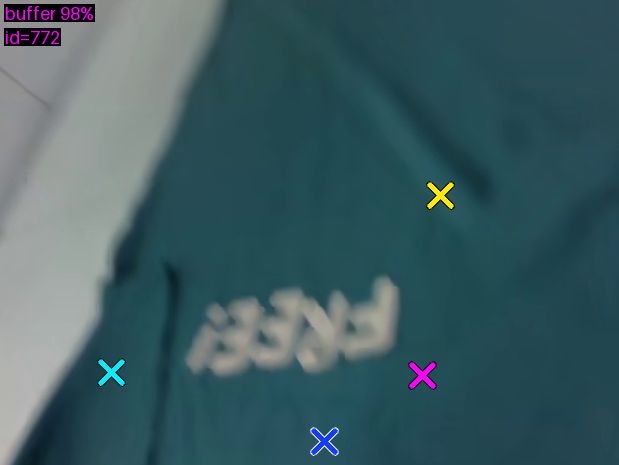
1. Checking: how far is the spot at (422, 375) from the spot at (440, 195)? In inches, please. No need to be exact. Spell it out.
Five inches
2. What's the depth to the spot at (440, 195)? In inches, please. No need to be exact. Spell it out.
Nineteen inches
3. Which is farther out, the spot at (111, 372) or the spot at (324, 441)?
The spot at (111, 372)
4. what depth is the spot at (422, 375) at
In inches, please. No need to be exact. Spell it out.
Sixteen inches
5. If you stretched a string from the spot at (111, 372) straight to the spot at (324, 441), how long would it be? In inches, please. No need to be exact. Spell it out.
Ten inches
